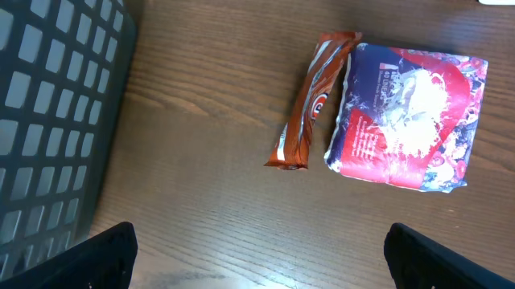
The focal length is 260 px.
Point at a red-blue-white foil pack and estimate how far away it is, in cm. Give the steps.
Location: (401, 145)
Endpoints: (393, 184), (418, 51)
Size in pixels = sqrt((418 - 393)**2 + (184 - 51)**2) = 135 px
Physical size ~ 13.2 cm
Depth = focal length * physical size / size in pixels = 260 * 13.2 / 135 = 25.4 cm
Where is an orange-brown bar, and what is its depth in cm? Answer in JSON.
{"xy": [288, 157], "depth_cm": 26.8}
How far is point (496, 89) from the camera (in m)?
0.290
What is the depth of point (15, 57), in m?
0.187
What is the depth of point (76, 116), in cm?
26.0
